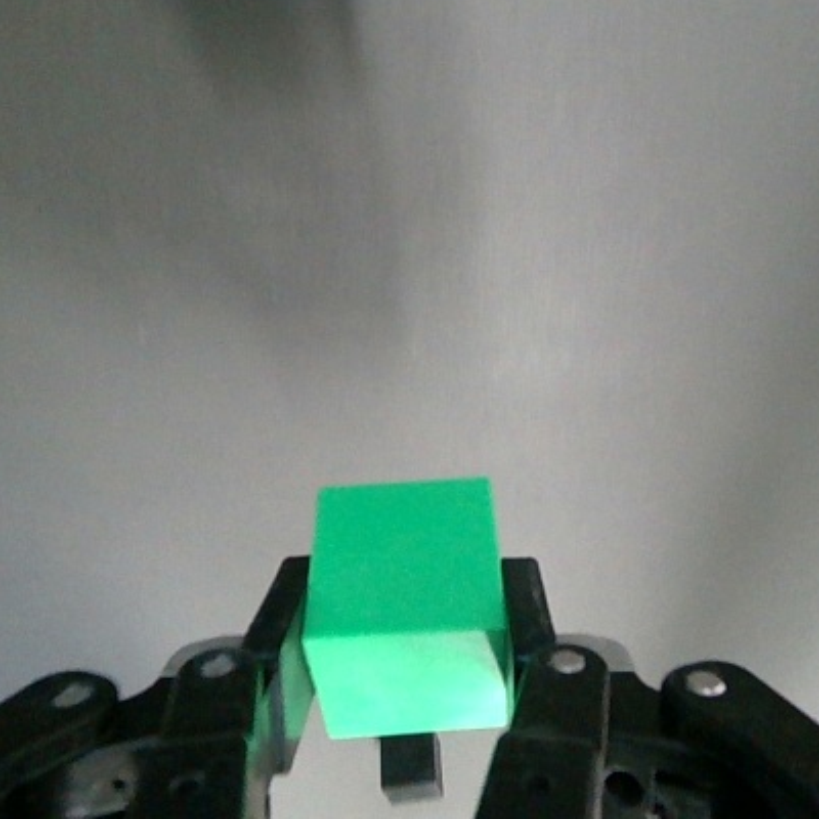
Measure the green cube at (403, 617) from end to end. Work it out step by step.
True span ≈ 4.4 cm
Endpoints: (395, 483), (411, 731)
Apparent span = sqrt((411 - 395)^2 + (731 - 483)^2) = 249 px
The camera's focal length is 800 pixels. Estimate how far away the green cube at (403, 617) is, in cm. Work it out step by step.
Distance from the camera = focal length * true span / apparent span = 800 * 4.4 / 249 = 14.1 cm
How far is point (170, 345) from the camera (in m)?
0.257
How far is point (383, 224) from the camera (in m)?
0.231
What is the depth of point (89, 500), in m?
0.310
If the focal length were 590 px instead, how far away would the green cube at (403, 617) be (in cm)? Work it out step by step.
Distance from the camera = focal length * true span / apparent span = 590 * 4.4 / 249 = 10.4 cm
